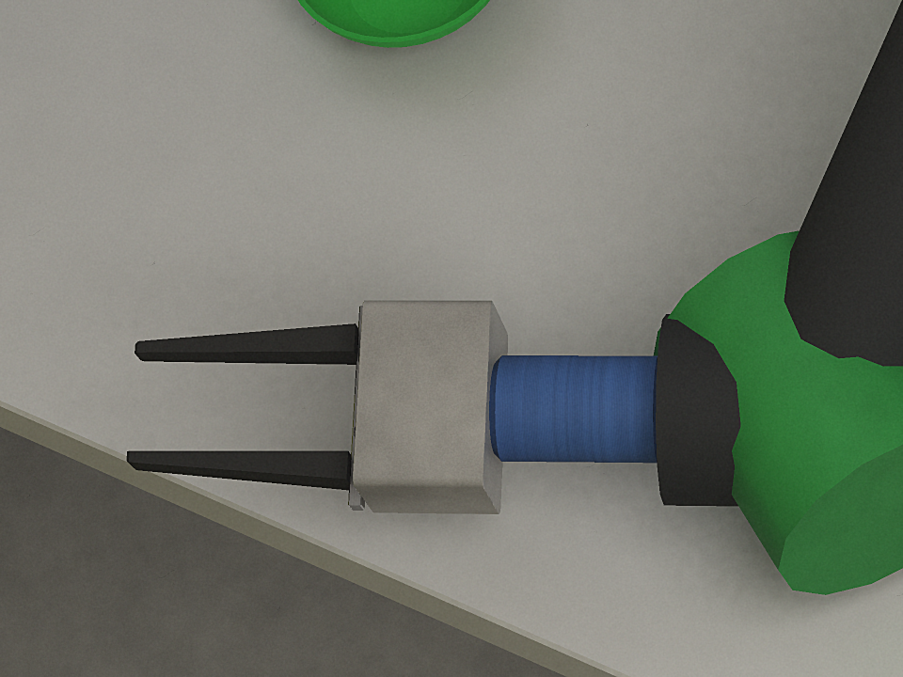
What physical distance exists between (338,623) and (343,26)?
722 mm

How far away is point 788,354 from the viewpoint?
4.844 feet

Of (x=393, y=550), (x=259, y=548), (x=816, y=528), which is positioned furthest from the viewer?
(x=259, y=548)

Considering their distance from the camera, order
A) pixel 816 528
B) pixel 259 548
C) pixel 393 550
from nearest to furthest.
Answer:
pixel 816 528, pixel 393 550, pixel 259 548

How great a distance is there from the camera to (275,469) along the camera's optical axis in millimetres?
1541

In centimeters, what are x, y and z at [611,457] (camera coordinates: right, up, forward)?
(7.0, -5.2, 152.5)

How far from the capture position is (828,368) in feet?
4.82

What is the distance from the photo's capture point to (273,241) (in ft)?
5.59

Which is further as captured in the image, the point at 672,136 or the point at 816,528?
the point at 672,136

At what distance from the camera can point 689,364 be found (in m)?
1.50

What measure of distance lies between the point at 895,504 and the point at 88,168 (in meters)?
0.48

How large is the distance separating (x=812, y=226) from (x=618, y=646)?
216 mm

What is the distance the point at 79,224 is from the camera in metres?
1.73

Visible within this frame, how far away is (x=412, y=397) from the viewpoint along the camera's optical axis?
1.52 meters

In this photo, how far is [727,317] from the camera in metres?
1.50

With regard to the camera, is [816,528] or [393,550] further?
[393,550]

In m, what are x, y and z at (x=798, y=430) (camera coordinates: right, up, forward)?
(0.146, -0.039, 1.464)

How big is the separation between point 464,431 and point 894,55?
0.25 m

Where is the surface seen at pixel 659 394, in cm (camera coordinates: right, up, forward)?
(8.9, -2.4, 149.2)

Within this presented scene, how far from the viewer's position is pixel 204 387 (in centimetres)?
166.6

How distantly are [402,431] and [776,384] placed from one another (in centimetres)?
16.6

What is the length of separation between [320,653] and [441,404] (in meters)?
0.87

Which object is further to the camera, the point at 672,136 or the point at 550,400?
the point at 672,136
